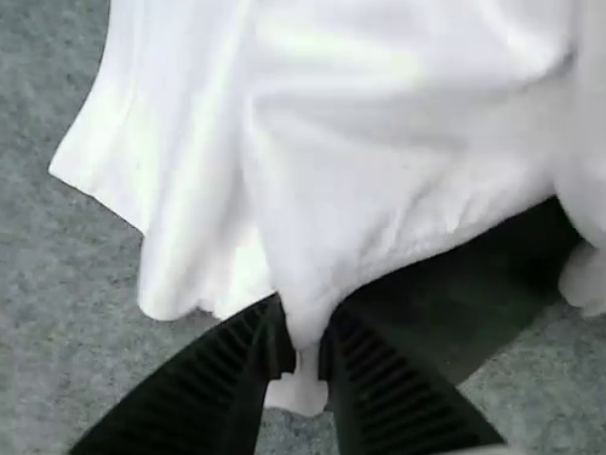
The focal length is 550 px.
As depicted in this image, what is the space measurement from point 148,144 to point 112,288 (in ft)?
0.199

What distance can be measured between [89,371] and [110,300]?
3.2 cm

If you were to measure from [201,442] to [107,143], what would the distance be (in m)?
0.125

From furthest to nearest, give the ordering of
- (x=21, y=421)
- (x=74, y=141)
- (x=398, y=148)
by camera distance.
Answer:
(x=21, y=421) > (x=74, y=141) > (x=398, y=148)

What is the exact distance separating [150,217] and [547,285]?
0.136 metres

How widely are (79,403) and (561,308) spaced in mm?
187

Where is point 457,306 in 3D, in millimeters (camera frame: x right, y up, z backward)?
(53, -27, -189)

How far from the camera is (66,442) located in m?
0.228

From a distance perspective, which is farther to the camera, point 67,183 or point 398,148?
point 67,183

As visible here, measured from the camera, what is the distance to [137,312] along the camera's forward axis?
210 mm

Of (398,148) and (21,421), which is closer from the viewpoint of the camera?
(398,148)

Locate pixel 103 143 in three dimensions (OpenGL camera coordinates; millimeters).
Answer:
(-66, 28, -185)

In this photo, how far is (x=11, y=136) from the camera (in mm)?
191

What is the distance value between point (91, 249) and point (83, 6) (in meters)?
0.083

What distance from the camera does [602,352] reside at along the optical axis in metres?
0.204

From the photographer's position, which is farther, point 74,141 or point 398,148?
point 74,141

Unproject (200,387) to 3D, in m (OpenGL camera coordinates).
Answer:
(-0.018, -0.027, -0.097)

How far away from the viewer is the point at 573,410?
21.2cm

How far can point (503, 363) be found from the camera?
0.207 meters

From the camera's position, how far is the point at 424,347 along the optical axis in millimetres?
195

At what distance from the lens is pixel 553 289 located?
0.621ft

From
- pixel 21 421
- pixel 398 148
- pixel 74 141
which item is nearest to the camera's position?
pixel 398 148

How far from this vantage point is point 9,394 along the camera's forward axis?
224 millimetres
